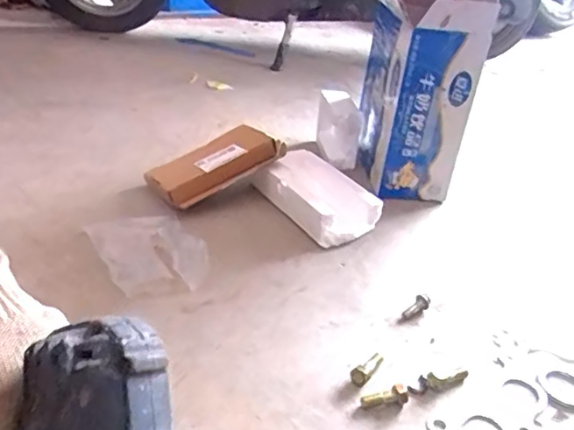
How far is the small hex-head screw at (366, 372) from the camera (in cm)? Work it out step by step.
Edges: (380, 354), (352, 383)
Actual size ≈ 4.3 cm
Size in pixels = √((380 − 352)² + (383 − 354)²) = 40 px
Focal length ≈ 570 px
Distance from the camera = focal length × actual size ÷ size in pixels = 570 × 4.3 ÷ 40 = 61.3 cm
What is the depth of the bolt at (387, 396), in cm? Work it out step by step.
Edges: (359, 399), (408, 393)
Actual size ≈ 4.9 cm
Size in pixels = √((408 − 359)² + (399 − 393)²) = 49 px
Distance from the camera = focal length × actual size ÷ size in pixels = 570 × 4.9 ÷ 49 = 57.0 cm
